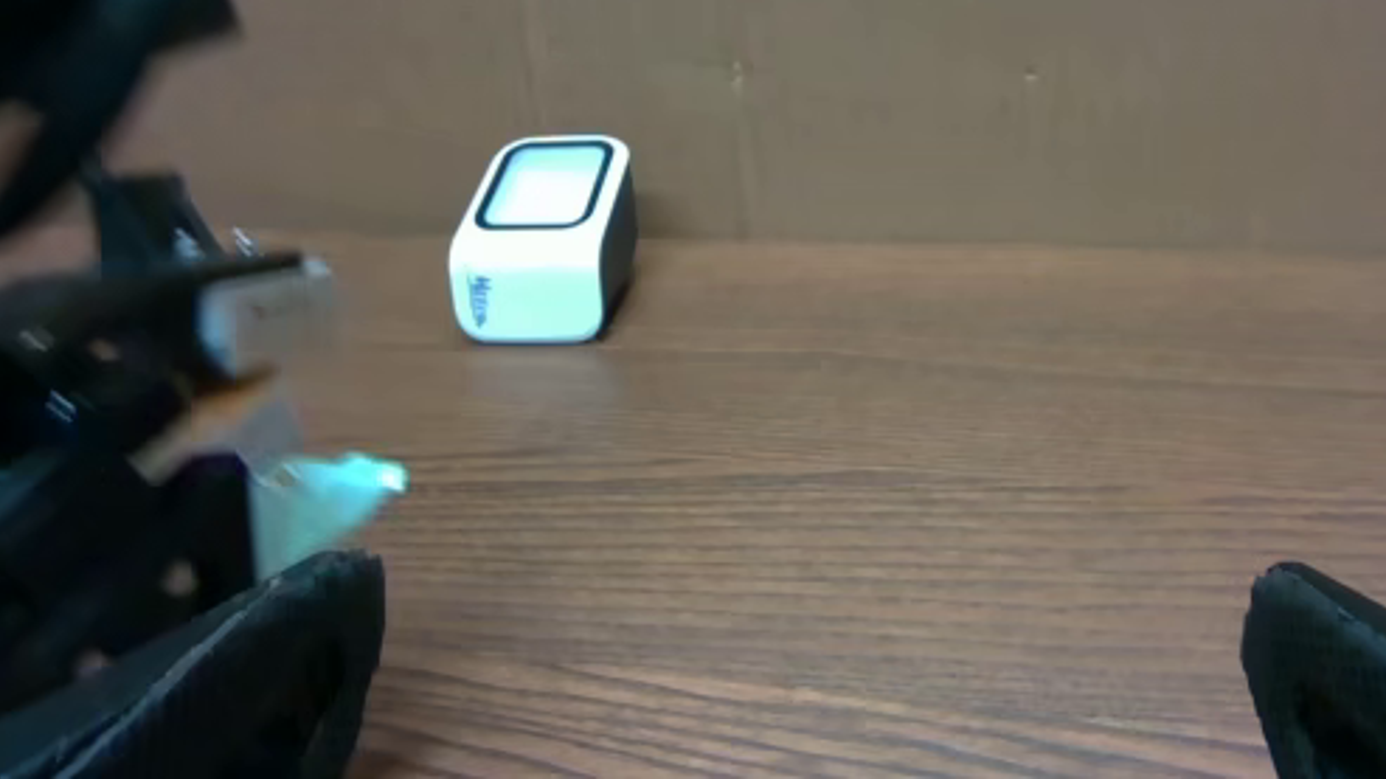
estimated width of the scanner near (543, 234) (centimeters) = 10.8
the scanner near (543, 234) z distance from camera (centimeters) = 51.5
